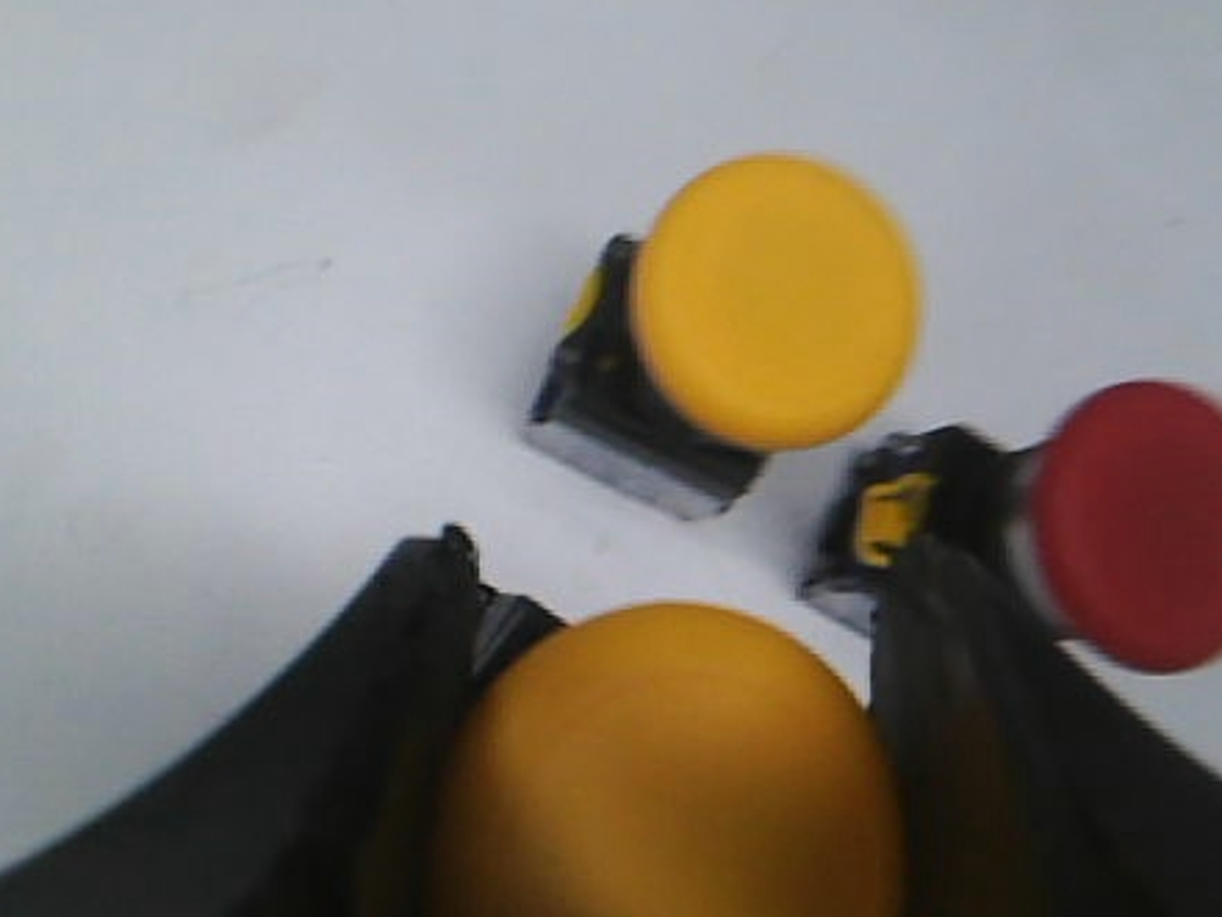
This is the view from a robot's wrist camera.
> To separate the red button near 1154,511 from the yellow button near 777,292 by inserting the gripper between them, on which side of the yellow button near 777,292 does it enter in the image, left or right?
right
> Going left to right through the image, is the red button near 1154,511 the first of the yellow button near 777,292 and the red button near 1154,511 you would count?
no
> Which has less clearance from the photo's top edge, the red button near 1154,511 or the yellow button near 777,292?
the yellow button
